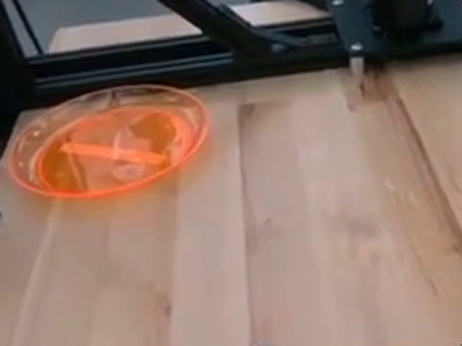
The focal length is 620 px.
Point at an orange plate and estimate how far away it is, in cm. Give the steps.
Position in the image: (109, 141)
Edges: (10, 162), (208, 122)
Size in pixels = √((208 − 10)² + (162 − 122)²) = 202 px
Actual size ≈ 15.4 cm
Distance from the camera = focal length × actual size / size in pixels = 620 × 15.4 / 202 = 47.3 cm
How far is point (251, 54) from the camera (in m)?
0.54
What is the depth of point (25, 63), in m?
0.53
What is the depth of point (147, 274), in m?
0.38
